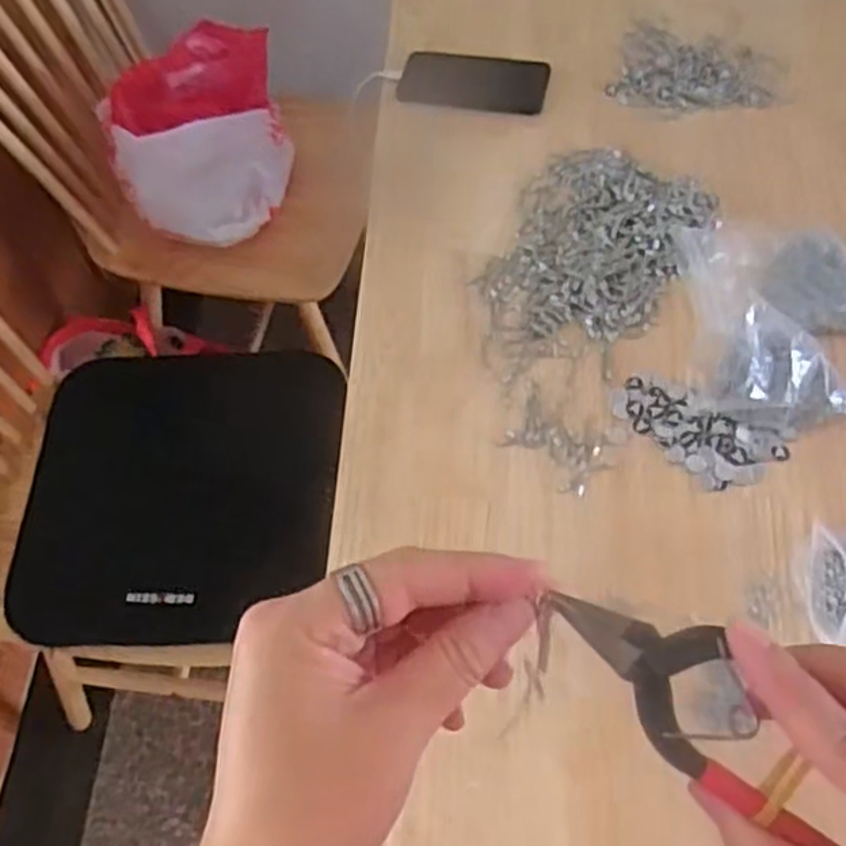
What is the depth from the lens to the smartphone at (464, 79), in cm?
89.6
